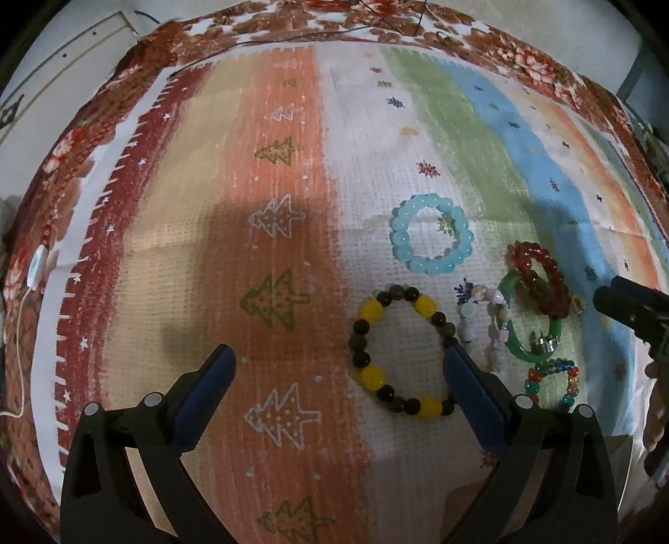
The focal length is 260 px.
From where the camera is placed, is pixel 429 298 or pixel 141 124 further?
pixel 141 124

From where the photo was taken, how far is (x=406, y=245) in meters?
0.177

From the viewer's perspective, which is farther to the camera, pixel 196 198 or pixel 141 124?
pixel 141 124

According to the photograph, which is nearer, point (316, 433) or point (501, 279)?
point (316, 433)

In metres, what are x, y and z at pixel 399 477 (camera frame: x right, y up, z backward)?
(0.036, -0.118, -0.114)

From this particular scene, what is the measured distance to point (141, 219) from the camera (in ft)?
0.574

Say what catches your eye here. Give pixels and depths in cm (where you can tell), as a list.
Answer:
- pale bead bracelet (481, 322)
- light blue bracelet (431, 236)
- green bangle (519, 334)
- striped cloth (276, 209): 18.3 cm
- switch (35, 268)
- yellow-and-dark bead bracelet (399, 351)

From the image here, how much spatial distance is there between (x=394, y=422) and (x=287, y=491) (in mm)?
75

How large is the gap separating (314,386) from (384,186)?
157mm

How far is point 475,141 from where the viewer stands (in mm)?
239

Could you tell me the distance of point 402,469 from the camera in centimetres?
11.7

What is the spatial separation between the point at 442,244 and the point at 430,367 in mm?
90

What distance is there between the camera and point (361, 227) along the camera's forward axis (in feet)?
0.591

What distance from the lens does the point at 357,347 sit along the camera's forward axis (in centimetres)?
14.3

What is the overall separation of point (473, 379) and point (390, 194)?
0.154 m

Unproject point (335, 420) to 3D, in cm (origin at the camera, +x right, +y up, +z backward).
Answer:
(-0.2, -8.0, -12.7)

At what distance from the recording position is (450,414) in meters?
0.133

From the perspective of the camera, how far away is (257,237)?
17.3 cm
